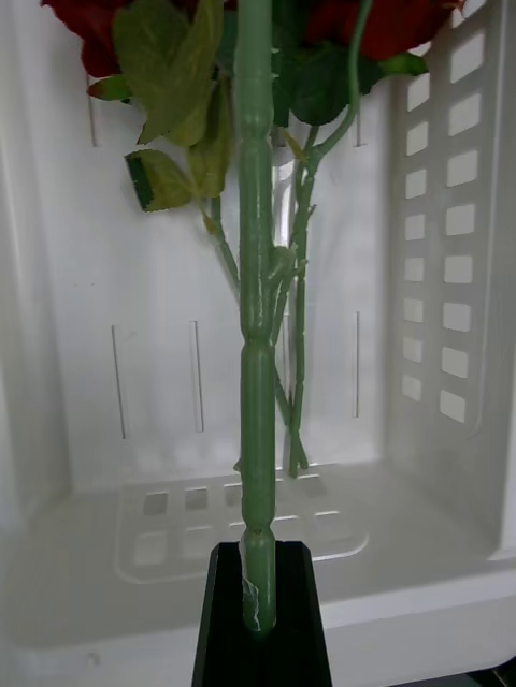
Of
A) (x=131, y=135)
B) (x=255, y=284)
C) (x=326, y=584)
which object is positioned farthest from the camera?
(x=131, y=135)

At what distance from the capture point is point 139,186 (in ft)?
0.74

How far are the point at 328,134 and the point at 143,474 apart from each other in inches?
9.71

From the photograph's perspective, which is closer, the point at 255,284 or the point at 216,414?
the point at 255,284

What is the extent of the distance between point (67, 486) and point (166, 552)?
86mm

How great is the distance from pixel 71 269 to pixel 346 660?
0.36m

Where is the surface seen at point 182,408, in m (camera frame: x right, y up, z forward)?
(-0.045, -0.041, 0.273)

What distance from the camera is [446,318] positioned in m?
0.23

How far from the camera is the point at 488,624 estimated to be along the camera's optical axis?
35.5 centimetres

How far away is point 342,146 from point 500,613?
396mm

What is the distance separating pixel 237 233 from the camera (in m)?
0.26

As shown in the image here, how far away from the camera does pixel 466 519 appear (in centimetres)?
22.0

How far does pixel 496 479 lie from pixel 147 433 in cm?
19.9

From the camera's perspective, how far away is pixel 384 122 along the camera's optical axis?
0.868ft

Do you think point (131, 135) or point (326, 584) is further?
point (131, 135)

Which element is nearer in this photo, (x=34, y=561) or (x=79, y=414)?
(x=34, y=561)

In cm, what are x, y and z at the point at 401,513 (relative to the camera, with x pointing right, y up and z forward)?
(8.6, -9.7, 24.2)

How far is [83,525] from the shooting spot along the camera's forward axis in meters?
0.24

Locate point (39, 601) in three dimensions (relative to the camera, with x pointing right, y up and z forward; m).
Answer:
(-0.100, -0.121, 0.196)

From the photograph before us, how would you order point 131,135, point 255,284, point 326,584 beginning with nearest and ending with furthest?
point 255,284, point 326,584, point 131,135

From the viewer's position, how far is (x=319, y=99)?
0.704 ft

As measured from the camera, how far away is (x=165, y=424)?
0.27 meters

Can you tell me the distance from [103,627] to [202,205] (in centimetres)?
21.4
